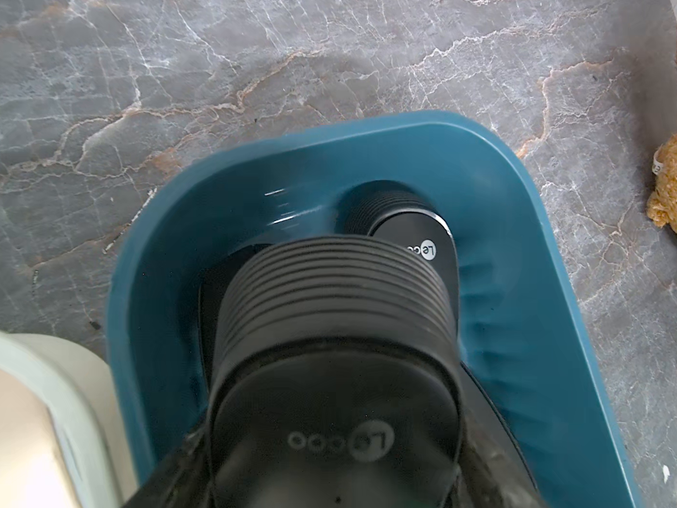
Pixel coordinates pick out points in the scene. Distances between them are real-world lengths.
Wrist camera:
The distance from the spot at pixel (242,31) to the spot at pixel (633,292) is 31.9 cm.
The distance from the camera to the spot at pixel (415,173) is 15.3 cm.
The spot at pixel (551,110) appears at a camera distance of 24.2 cm.
The distance between the lens and the spot at pixel (474,299) is 17.3 cm.
Comparing the spot at pixel (242,31) and the spot at pixel (633,292), the more distant object is the spot at pixel (633,292).
Relative to the camera, the spot at pixel (658,153) sits at a depth of 25.6 cm.
The camera is separated from the spot at pixel (467,187) by 15.5 cm.
The Euclidean distance from the spot at pixel (551,110) to the spot at pixel (658,153) measures 9.7 cm.
